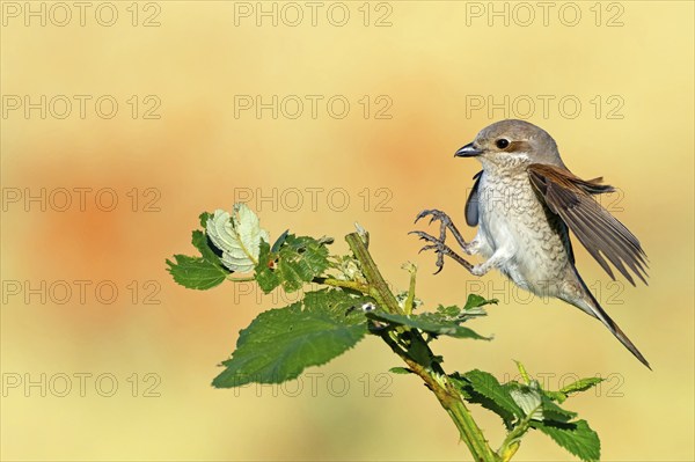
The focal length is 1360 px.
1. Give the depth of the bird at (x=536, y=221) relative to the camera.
It's roughly 0.736 meters from the lens.
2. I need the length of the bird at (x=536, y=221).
It's 0.158 meters long.
